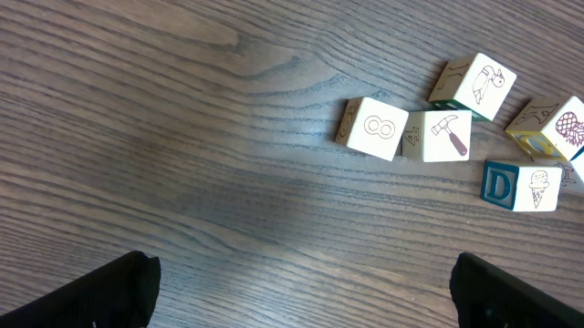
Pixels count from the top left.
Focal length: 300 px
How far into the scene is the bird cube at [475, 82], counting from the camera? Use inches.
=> 6.7
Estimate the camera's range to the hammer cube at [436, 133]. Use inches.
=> 6.8
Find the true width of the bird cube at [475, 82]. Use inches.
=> 1.6
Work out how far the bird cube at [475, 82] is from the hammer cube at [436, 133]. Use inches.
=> 1.5
